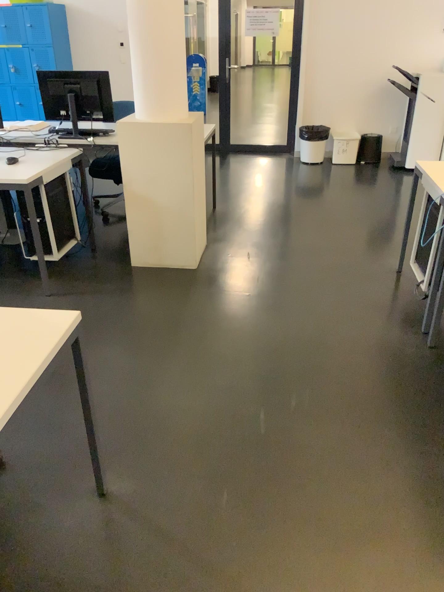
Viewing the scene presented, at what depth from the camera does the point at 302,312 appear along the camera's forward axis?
2863 mm

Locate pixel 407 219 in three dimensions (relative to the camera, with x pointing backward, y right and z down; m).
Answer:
(-3.16, 1.19, -0.45)

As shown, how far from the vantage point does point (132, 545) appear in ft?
5.11

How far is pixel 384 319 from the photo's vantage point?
278 centimetres

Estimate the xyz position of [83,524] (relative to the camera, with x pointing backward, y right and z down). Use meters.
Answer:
(-1.62, -0.45, 0.77)

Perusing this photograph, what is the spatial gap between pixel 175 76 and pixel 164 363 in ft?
5.65

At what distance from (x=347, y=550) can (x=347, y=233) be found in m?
2.83

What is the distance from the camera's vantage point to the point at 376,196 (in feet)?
16.3

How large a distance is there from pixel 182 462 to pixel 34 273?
2060mm

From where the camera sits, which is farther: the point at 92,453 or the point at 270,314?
the point at 270,314

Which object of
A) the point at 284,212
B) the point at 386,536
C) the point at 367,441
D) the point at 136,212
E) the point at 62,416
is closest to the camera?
the point at 386,536

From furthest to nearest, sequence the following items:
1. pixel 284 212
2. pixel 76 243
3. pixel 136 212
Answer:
pixel 284 212 > pixel 76 243 > pixel 136 212

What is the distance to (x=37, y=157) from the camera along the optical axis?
128 inches

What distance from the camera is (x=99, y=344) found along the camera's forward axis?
2582mm

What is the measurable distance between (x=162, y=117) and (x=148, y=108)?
10 centimetres

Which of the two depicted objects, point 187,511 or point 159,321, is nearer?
point 187,511

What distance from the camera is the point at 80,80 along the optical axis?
3672mm

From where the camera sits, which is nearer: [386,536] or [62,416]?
[386,536]

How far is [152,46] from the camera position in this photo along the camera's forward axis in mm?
2855

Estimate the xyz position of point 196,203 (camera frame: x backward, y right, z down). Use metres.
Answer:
(-3.34, -0.17, -0.58)

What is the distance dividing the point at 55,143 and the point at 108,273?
110cm

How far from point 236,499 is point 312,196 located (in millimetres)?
3752

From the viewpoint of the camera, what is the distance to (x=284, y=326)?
2.73 meters
